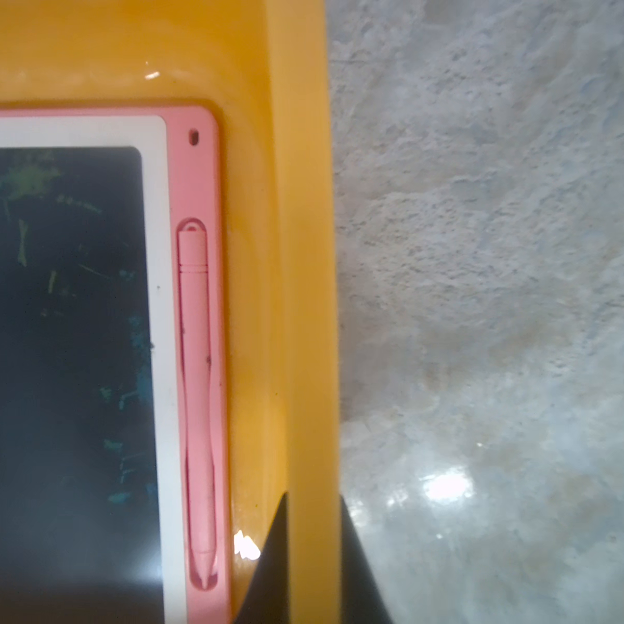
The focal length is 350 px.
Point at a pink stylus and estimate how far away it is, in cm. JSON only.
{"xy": [192, 243], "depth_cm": 9.5}
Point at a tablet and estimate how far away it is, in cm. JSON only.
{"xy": [15, 438], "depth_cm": 10.2}
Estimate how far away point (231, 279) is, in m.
0.101
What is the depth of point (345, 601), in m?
0.059
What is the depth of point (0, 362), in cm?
9.7
